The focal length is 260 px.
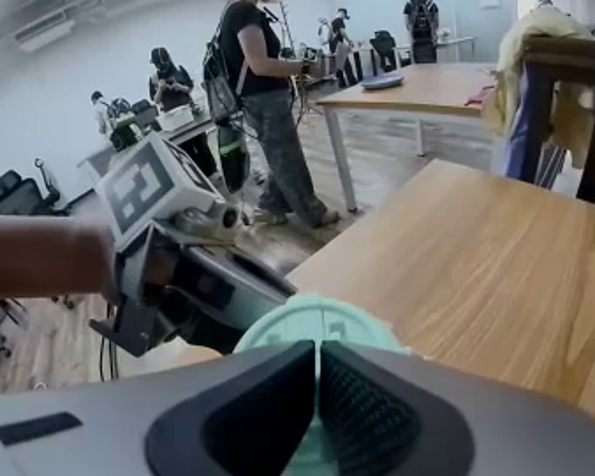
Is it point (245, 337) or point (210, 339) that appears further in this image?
point (210, 339)

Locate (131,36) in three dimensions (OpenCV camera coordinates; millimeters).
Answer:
(-2895, -3311, 3381)

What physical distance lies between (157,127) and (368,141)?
2.08m

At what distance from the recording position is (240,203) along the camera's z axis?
225.3cm

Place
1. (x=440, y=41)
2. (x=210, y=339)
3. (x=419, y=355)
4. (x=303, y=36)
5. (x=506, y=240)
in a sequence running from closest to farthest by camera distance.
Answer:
(x=210, y=339) → (x=419, y=355) → (x=506, y=240) → (x=440, y=41) → (x=303, y=36)

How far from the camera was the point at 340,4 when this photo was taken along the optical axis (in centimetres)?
416.9

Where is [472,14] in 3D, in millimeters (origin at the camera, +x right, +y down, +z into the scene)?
(2663, -3404, 2744)

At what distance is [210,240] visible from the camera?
0.20 m

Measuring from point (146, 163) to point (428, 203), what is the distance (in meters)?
0.45

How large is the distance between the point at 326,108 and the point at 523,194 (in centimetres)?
114.6

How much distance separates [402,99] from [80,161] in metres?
5.25

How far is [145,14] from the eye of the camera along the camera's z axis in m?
3.30

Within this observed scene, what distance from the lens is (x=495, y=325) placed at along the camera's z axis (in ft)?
0.84

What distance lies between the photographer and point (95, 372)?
129.3 centimetres

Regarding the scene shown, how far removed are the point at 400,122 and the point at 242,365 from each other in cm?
319.1

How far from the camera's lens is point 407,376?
2.91 inches

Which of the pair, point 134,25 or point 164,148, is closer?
point 164,148

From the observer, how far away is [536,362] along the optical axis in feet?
0.68

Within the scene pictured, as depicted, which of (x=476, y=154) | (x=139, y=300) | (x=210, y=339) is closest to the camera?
(x=139, y=300)

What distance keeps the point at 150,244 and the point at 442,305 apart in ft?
1.05

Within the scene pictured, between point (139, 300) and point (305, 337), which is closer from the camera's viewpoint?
point (305, 337)

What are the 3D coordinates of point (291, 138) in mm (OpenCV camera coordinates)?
(-38, -551, 1406)

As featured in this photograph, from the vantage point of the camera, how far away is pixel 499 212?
1.241ft
